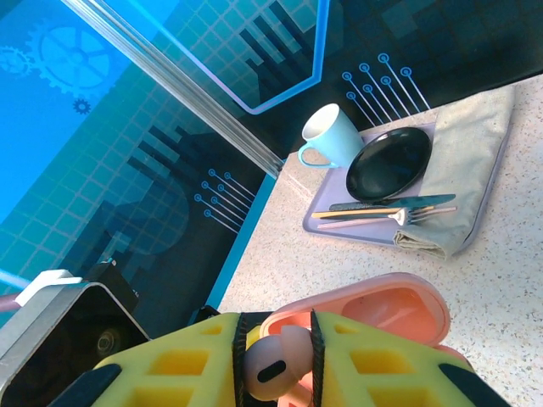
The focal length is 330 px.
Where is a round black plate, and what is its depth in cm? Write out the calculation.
Position in the image: (391, 161)
Edge pixels: (348, 189), (429, 139)
Size in pixels = sqrt((429 - 348)^2 + (189 - 139)^2) = 95 px
Actual size ≈ 14.8 cm
Distance = focal length * actual size / size in pixels = 330 * 14.8 / 95 = 51.4 cm
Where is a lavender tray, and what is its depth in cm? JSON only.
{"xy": [333, 191], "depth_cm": 62.7}
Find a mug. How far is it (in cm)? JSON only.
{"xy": [328, 131], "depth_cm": 56.8}
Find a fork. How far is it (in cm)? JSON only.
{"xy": [405, 216], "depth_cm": 44.6}
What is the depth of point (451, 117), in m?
0.48
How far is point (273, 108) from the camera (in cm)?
74.2
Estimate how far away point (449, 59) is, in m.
0.49
